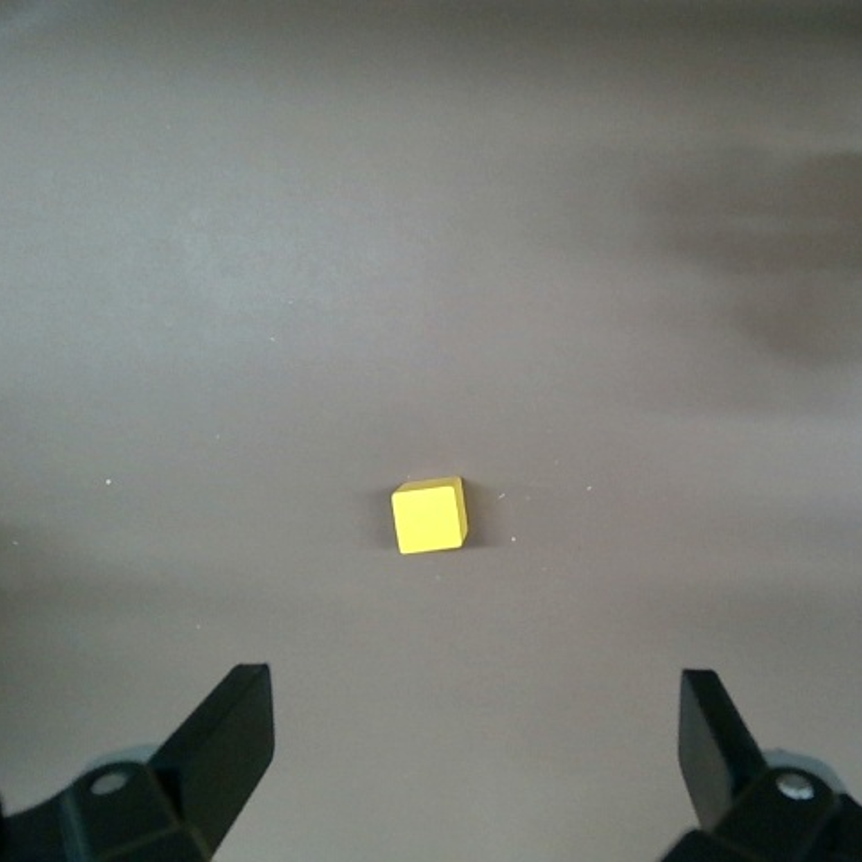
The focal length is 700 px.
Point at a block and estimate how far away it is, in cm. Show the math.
Pixel: (428, 518)
Endpoints: (393, 520), (466, 511)
Size in the image = √((466 − 393)² + (520 − 511)²) = 74 px
Real size ≈ 5.7 cm
Distance = focal length × real size / size in the image = 700 × 5.7 / 74 = 53.9 cm
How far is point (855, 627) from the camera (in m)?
0.592
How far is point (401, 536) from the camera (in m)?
0.538
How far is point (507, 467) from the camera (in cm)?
58.5
